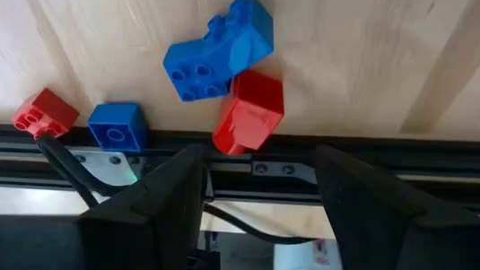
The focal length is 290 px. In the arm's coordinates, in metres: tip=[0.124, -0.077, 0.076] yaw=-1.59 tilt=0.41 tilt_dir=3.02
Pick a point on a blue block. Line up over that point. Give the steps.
Blue block: pixel (117, 121)
Where the gripper would land: (255, 41)
Gap right in the picture ≈ -0.095 m
Gap up in the picture ≈ -0.056 m
Picture right, in the arm's axes = (cos(yaw), sin(yaw)) = (cos(-1.59), sin(-1.59)) = (-0.019, -1.000)
Picture up, in the arm's axes = (-sin(yaw), cos(yaw)) = (1.000, -0.019)
Move = gap right * picture right + gap up * picture up = -0.095 * (-0.019, -1.000) + (-0.056) * (1.000, -0.019) = (-0.054, 0.096) m
New position = tip + move = (0.124, -0.077) + (-0.054, 0.096) = (0.070, 0.019) m
Length of the move = sqrt((-0.054)^2 + 0.096^2) = 0.110 m
Lined up before moving (within 0.02 m)? 0.110 >= 0.02, so no
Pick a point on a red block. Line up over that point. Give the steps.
Red block: pixel (252, 107)
Where the gripper would land: (255, 41)
Gap right in the picture ≈ -0.001 m
Gap up in the picture ≈ -0.026 m
Picture right, in the arm's axes = (cos(yaw), sin(yaw)) = (cos(-1.59), sin(-1.59)) = (-0.019, -1.000)
Picture up, in the arm's axes = (-sin(yaw), cos(yaw)) = (1.000, -0.019)
Move = gap right * picture right + gap up * picture up = -0.001 * (-0.019, -1.000) + (-0.026) * (1.000, -0.019) = (-0.026, 0.001) m
New position = tip + move = (0.124, -0.077) + (-0.026, 0.001) = (0.098, -0.076) m
Length of the move = sqrt((-0.026)^2 + 0.001^2) = 0.026 m
Lined up before moving (within 0.02 m)? 0.026 >= 0.02, so no
